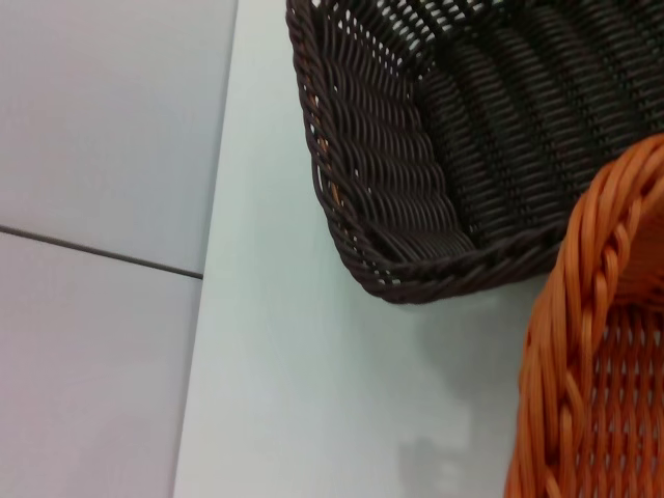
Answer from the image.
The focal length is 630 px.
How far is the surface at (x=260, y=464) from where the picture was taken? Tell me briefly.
The depth is 428 mm.
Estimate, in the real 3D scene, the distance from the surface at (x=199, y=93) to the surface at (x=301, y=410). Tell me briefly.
About 247 mm.
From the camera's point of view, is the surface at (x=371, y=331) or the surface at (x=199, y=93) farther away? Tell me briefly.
I think the surface at (x=199, y=93).
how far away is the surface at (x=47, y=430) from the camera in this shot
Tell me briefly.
The surface at (x=47, y=430) sits about 384 mm away.
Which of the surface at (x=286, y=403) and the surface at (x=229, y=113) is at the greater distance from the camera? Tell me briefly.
The surface at (x=229, y=113) sits farther back.
